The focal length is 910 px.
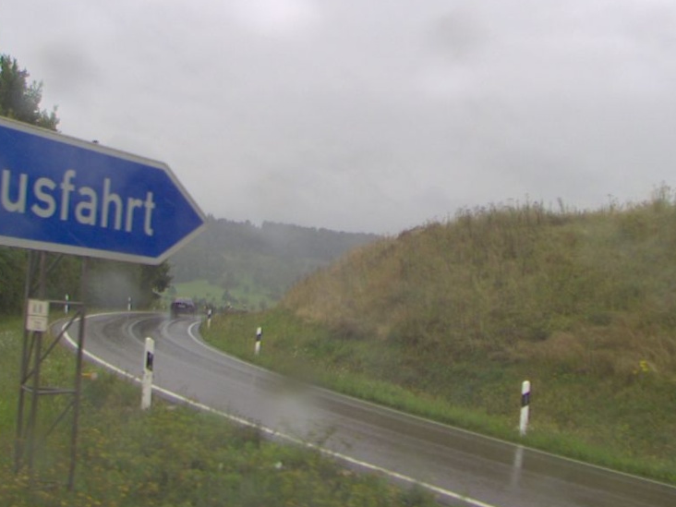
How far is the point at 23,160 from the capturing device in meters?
7.21

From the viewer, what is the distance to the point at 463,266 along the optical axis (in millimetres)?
35055

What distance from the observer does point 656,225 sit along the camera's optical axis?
29.4m

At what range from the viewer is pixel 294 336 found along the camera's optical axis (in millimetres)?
39717

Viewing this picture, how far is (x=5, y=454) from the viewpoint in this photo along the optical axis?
353 inches

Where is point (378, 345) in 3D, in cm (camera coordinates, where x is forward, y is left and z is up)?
(3095, -136, -306)

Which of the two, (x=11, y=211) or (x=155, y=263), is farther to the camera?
(x=155, y=263)

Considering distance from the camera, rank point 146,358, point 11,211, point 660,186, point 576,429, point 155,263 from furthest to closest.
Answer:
point 660,186
point 576,429
point 146,358
point 155,263
point 11,211

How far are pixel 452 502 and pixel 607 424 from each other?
12420 millimetres

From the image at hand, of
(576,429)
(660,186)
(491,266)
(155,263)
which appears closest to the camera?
(155,263)

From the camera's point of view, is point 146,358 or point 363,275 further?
point 363,275

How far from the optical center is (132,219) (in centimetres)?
833

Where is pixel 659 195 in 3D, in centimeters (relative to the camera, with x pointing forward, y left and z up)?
(3079, -1060, 182)

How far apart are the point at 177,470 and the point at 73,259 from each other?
2.03 metres

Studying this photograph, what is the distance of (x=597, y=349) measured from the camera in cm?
2256

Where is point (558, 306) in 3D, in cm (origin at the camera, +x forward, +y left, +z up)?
(2656, -635, -149)

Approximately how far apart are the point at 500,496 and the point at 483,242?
27.5 meters

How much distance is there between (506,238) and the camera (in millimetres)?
35655

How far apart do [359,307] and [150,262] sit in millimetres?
27678

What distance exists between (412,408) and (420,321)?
409 inches

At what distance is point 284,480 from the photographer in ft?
26.2

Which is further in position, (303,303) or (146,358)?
(303,303)

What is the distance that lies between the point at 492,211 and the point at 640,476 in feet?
84.1
